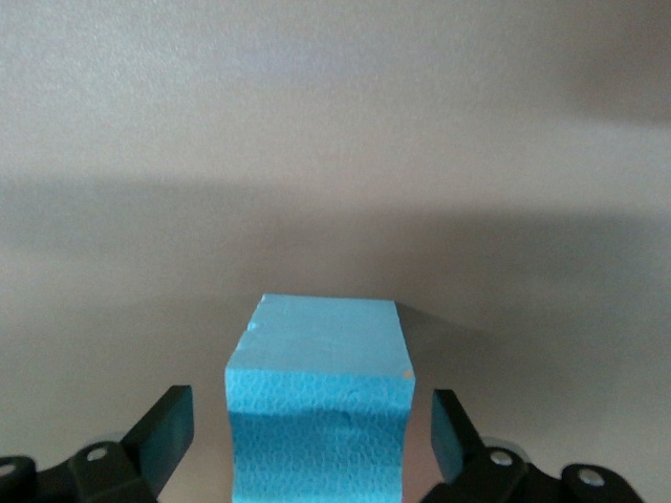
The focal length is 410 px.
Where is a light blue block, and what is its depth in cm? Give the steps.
Pixel: (320, 376)
Edges: (226, 398), (411, 398)
Size in the image = 411 - 226 = 185 px
Real size ≈ 5.7 cm
Depth = focal length × real size / size in the image = 410 × 5.7 / 185 = 12.6 cm
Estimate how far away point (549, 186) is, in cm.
16.6
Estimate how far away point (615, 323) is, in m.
0.182
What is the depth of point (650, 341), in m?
0.184
